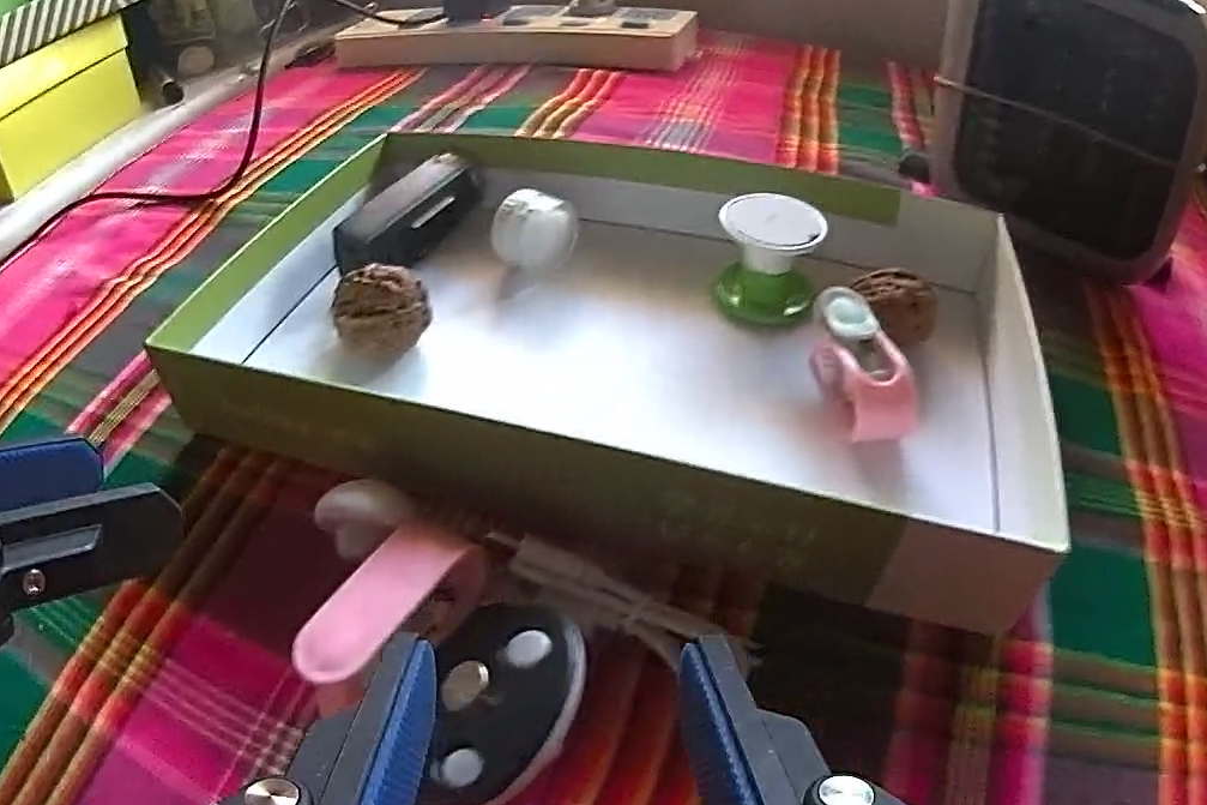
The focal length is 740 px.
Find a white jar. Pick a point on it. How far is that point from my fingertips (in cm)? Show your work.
Where the fingertips would meet: at (555, 672), depth ≈ 12.9 cm
White jar: at (535, 229), depth ≈ 23.9 cm
Forward = object depth - fingertip depth = 23.9 - 12.9 = 11.0 cm
Right of the fingertips ≈ -0.6 cm
Down from the fingertips ≈ -11.6 cm
Total distance = √(forward² + right² + down²) = √(11.0² + (-0.6)² + (-11.6)²) = 16.0 cm
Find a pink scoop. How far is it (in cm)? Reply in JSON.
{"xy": [376, 601], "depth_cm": 14.6}
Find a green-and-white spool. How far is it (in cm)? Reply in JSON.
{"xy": [772, 253], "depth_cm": 21.0}
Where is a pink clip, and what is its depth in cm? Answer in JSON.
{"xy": [868, 385], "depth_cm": 17.8}
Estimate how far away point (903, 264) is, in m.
0.24
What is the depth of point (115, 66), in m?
0.44
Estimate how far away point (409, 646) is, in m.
0.11
